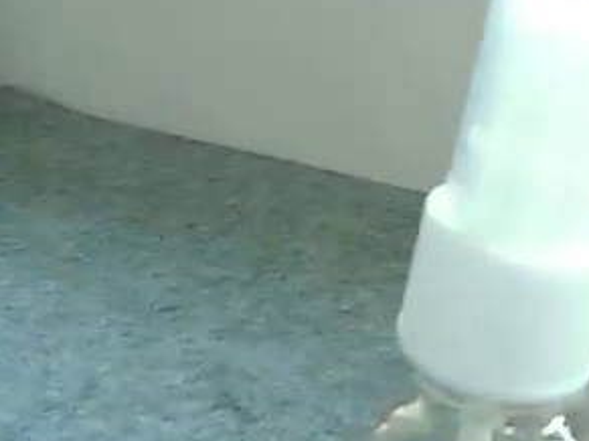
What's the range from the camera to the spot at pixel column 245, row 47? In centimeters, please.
51.6 cm.
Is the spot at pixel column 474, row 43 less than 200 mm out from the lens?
No.
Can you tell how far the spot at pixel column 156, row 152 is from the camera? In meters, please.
0.546 m.
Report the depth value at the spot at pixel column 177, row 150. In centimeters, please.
54.3 cm.
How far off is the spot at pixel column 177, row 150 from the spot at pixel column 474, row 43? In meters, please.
0.197 m.
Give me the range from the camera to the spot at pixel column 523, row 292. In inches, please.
3.4 in.
